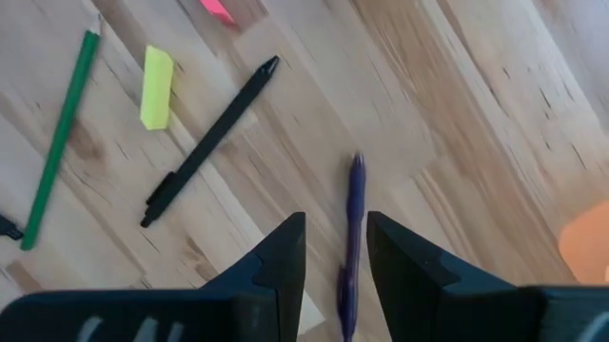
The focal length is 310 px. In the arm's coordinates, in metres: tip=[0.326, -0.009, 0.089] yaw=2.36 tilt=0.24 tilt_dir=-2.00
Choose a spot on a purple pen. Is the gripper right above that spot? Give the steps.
Purple pen: at (351, 237)
Spot straight below the gripper: (339, 180)
Error right in the image: about 0.008 m
Error up in the image: about -0.038 m
Image right, in the arm's axes = (cos(yaw), sin(yaw)) = (cos(2.36), sin(2.36)) = (-0.710, 0.704)
Image up, in the arm's axes = (-sin(yaw), cos(yaw)) = (-0.704, -0.710)
Move = error right * image right + error up * image up = 0.008 * (-0.710, 0.704) + (-0.038) * (-0.704, -0.710) = (0.021, 0.033) m
Goal = tip + move = (0.326, -0.009) + (0.021, 0.033) = (0.347, 0.024) m
Distance to move = sqrt(0.021^2 + 0.033^2) = 0.039 m
Lined up (within 0.02 m)? 0.039 >= 0.02, so no
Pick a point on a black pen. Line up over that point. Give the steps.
Black pen: at (211, 141)
Spot straight below the gripper: (339, 180)
Error right in the image: about -0.083 m
Error up in the image: about 0.026 m
Image right, in the arm's axes = (cos(yaw), sin(yaw)) = (cos(2.36), sin(2.36)) = (-0.710, 0.704)
Image up, in the arm's axes = (-sin(yaw), cos(yaw)) = (-0.704, -0.710)
Move = error right * image right + error up * image up = -0.083 * (-0.710, 0.704) + 0.026 * (-0.704, -0.710) = (0.041, -0.077) m
Goal = tip + move = (0.326, -0.009) + (0.041, -0.077) = (0.367, -0.086) m
Distance to move = sqrt(0.041^2 + (-0.077)^2) = 0.087 m
Lined up before moving (within 0.02 m)? 0.087 >= 0.02, so no
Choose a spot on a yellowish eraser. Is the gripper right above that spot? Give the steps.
Yellowish eraser: at (156, 87)
Spot straight below the gripper: (339, 180)
Error right in the image: about -0.113 m
Error up in the image: about 0.058 m
Image right, in the arm's axes = (cos(yaw), sin(yaw)) = (cos(2.36), sin(2.36)) = (-0.710, 0.704)
Image up, in the arm's axes = (-sin(yaw), cos(yaw)) = (-0.704, -0.710)
Move = error right * image right + error up * image up = -0.113 * (-0.710, 0.704) + 0.058 * (-0.704, -0.710) = (0.039, -0.121) m
Goal = tip + move = (0.326, -0.009) + (0.039, -0.121) = (0.365, -0.130) m
Distance to move = sqrt(0.039^2 + (-0.121)^2) = 0.127 m
Lined up (within 0.02 m)? 0.127 >= 0.02, so no
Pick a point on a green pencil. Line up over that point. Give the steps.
Green pencil: at (58, 135)
Spot straight below the gripper: (339, 180)
Error right in the image: about -0.188 m
Error up in the image: about 0.029 m
Image right, in the arm's axes = (cos(yaw), sin(yaw)) = (cos(2.36), sin(2.36)) = (-0.710, 0.704)
Image up, in the arm's axes = (-sin(yaw), cos(yaw)) = (-0.704, -0.710)
Move = error right * image right + error up * image up = -0.188 * (-0.710, 0.704) + 0.029 * (-0.704, -0.710) = (0.113, -0.153) m
Goal = tip + move = (0.326, -0.009) + (0.113, -0.153) = (0.439, -0.162) m
Distance to move = sqrt(0.113^2 + (-0.153)^2) = 0.190 m
Lined up before moving (within 0.02 m)? 0.190 >= 0.02, so no
